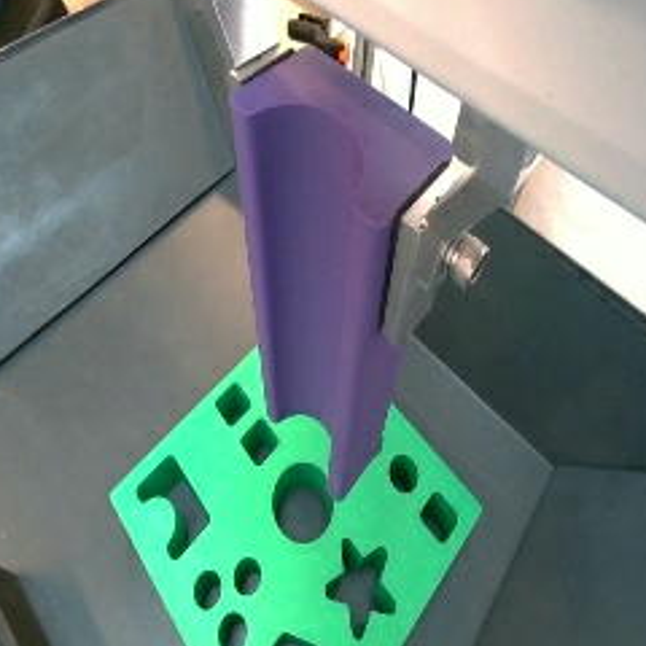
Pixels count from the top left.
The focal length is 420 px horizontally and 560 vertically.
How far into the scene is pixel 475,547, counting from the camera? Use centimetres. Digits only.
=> 39.8
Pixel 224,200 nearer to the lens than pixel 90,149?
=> no
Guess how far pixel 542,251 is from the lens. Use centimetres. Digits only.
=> 35.8
